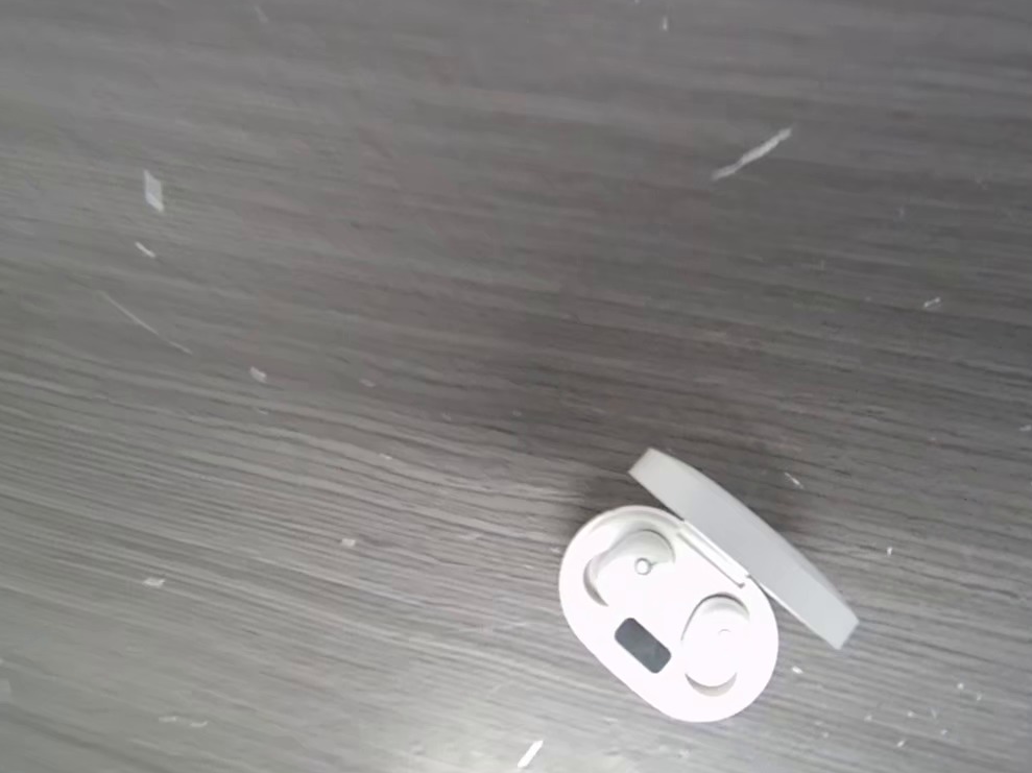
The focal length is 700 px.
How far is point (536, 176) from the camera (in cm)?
20.9
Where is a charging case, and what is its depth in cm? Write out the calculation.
Position in the image: (668, 581)
Edge pixels: (595, 518), (773, 670)
Span in pixels = sqrt((773 - 595)^2 + (670 - 518)^2) = 234 px
Real span ≈ 5.7 cm
Depth = focal length * real span / span in pixels = 700 * 5.7 / 234 = 17.1 cm
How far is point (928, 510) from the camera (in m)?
0.19
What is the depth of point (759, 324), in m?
0.20
